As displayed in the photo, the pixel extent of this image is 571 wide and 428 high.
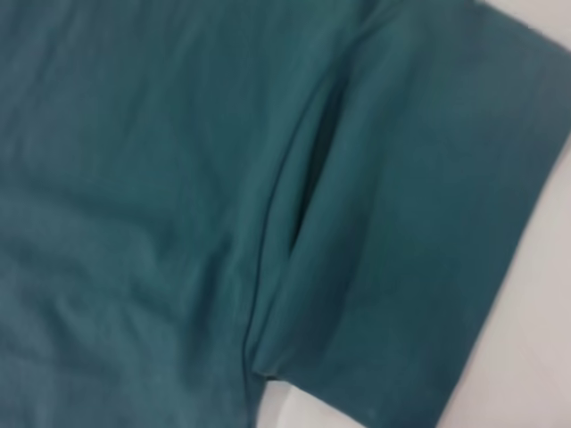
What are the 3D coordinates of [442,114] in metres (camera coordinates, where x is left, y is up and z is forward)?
(-0.068, 0.045, 0.244)

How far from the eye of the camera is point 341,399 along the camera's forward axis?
224 mm

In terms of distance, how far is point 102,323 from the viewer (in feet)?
0.745

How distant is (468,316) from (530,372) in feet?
0.109

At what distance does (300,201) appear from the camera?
0.231m

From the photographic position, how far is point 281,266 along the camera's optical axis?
0.226m

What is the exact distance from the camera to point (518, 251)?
0.235 meters

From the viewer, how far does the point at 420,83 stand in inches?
9.64

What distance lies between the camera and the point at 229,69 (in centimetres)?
24.9

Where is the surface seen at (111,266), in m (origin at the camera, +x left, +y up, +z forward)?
(0.076, -0.022, 0.231)

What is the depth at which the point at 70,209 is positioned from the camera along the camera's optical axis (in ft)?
0.773

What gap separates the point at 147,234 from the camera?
233 millimetres

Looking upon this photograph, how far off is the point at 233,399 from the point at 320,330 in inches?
1.77

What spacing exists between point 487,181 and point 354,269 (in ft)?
0.231

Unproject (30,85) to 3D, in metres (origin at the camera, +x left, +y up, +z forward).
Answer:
(0.118, 0.059, 0.247)

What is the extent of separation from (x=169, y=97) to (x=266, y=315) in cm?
10.8

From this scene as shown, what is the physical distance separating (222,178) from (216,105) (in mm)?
35

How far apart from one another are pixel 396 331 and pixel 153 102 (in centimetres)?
14.7
